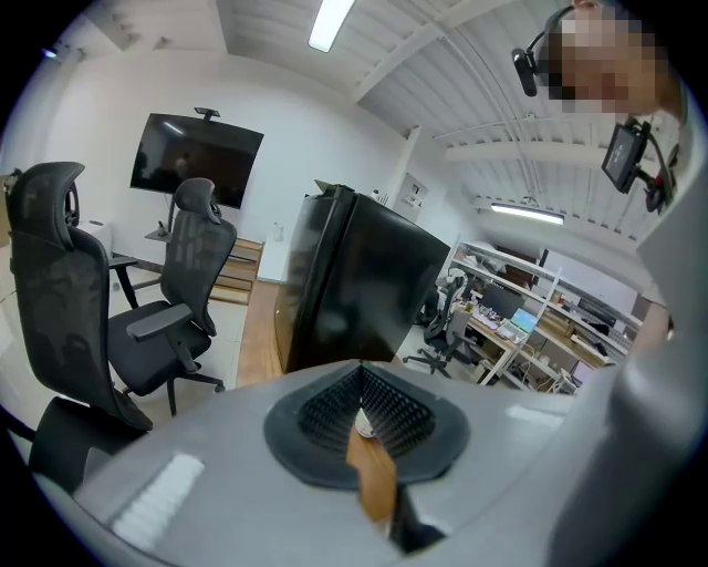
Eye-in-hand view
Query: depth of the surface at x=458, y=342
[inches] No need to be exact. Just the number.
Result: 53
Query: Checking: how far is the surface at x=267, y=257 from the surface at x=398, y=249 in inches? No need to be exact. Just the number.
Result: 42
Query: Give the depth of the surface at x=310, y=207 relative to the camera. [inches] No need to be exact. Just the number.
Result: 16
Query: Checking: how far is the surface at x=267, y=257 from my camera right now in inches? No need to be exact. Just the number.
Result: 44
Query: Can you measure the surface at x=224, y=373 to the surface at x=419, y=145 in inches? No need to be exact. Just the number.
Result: 124
